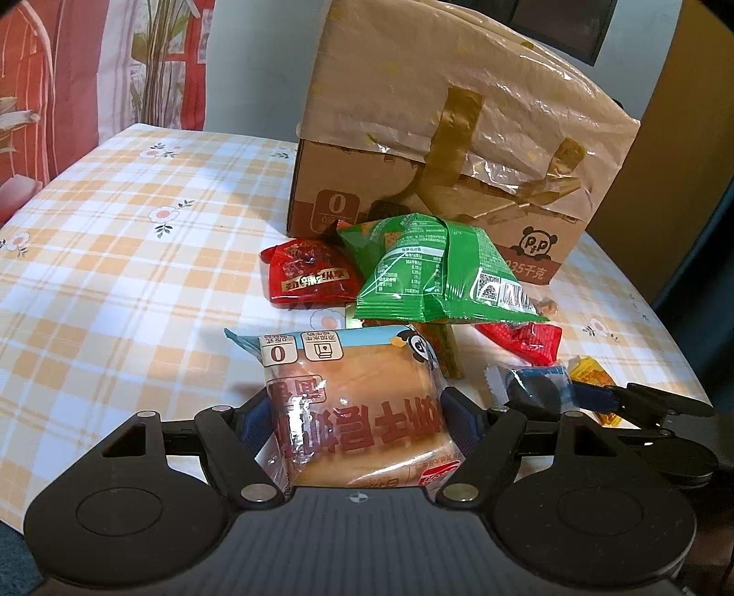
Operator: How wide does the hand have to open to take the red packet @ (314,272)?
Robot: 2.6 inches
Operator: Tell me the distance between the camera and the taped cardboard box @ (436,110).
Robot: 8.5 inches
